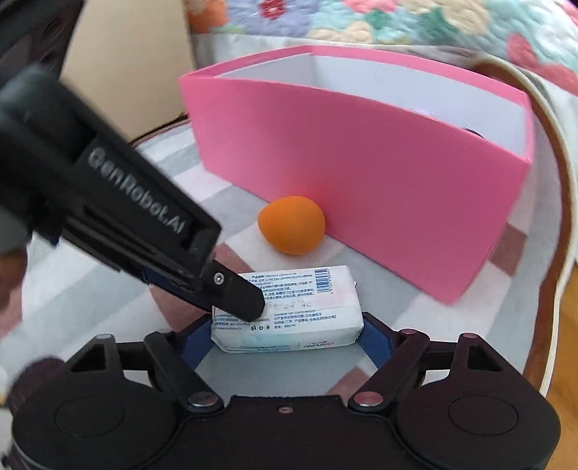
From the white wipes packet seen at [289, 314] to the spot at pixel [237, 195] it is 160 mm.
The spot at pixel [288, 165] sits 199 mm from the camera.
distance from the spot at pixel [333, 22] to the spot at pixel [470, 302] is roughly 431 mm
